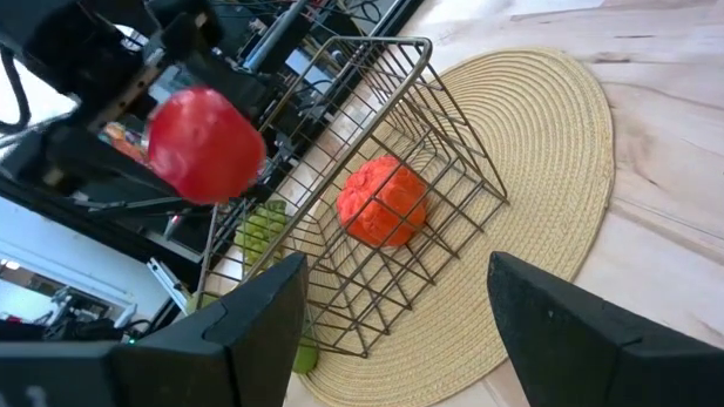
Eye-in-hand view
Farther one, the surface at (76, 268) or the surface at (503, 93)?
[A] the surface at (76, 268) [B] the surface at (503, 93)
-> A
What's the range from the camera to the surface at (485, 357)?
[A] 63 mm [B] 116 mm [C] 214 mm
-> C
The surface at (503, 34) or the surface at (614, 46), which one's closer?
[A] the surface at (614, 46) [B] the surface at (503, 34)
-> A
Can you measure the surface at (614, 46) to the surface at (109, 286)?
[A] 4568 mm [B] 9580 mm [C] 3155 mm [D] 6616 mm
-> A
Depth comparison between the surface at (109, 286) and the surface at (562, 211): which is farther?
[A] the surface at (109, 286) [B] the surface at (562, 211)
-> A
